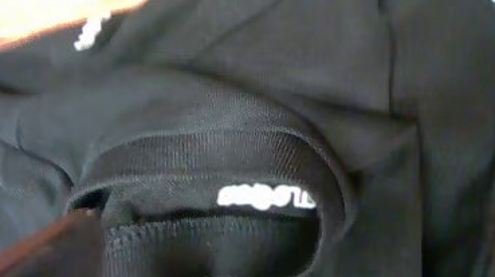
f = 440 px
Is the black garment at x=325, y=74 still farther away than 5.3 inches along the line the tool tip is pointing? True or false?
false
Looking down from my wrist, is the black garment at x=325, y=74 off to my left? True or false?
false
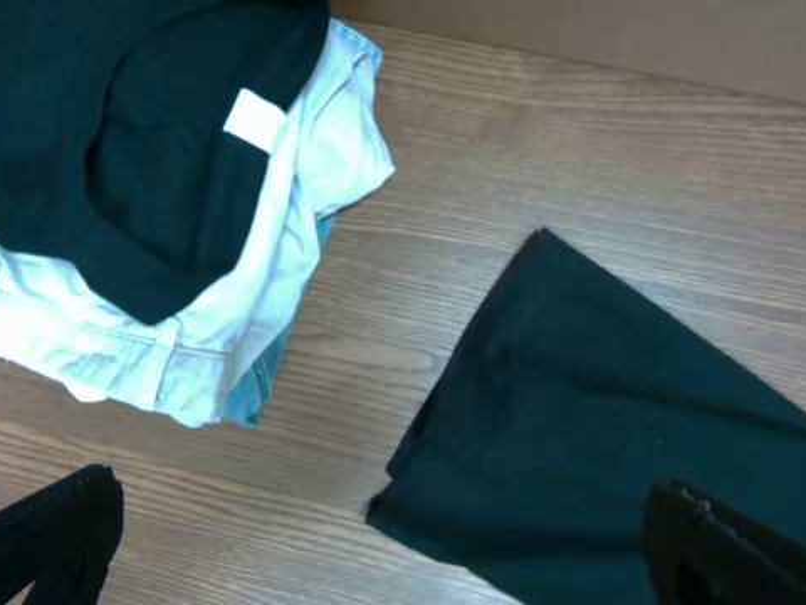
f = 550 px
Is the white garment at x=20, y=308 still farther away than 4.8 inches along the line the tool tip is pointing? True or false?
true
Looking down from my wrist, is the white garment at x=20, y=308 off to my left? True or false?
true
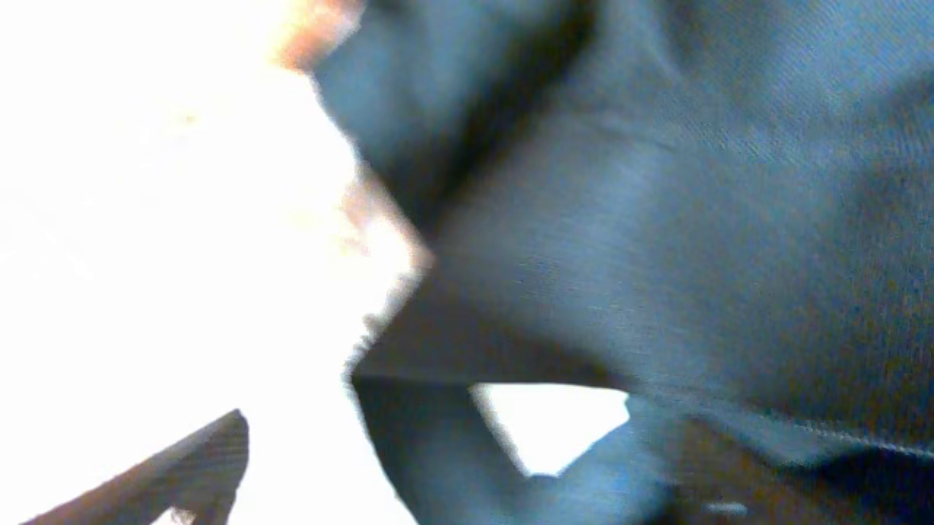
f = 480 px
Is the black garment at x=628, y=196 still farther away than 0.8 inches along the line the tool tip is pointing? True or false?
true
Looking down from my wrist, is the black garment at x=628, y=196 off to my left? True or false?
false
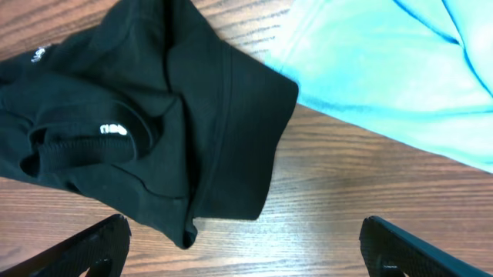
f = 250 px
Is the black garment at x=146, y=112 still farther away than 2 inches along the line the tool tip is pointing? True or false?
true
Looking down from my wrist, is the black garment at x=146, y=112 off to my left? True or false?
true
